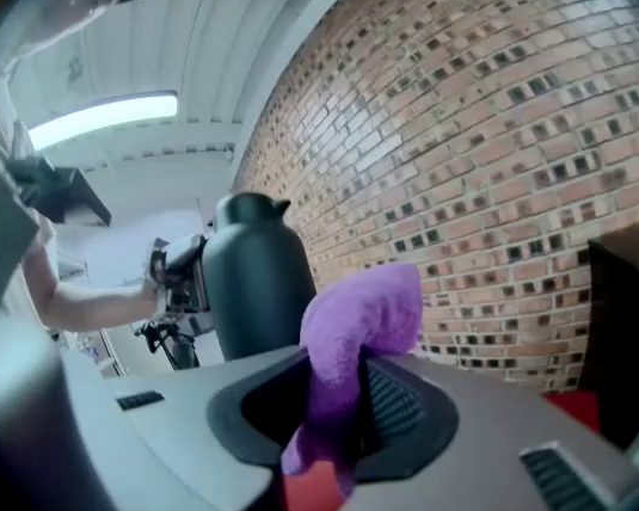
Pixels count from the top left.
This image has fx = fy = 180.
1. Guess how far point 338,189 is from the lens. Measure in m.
~0.834 m
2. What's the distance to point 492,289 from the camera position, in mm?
~429 mm
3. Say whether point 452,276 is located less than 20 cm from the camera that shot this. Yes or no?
No
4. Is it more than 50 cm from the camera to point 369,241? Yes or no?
Yes
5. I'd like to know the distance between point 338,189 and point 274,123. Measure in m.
~0.797 m
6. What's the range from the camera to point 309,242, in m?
~1.141 m
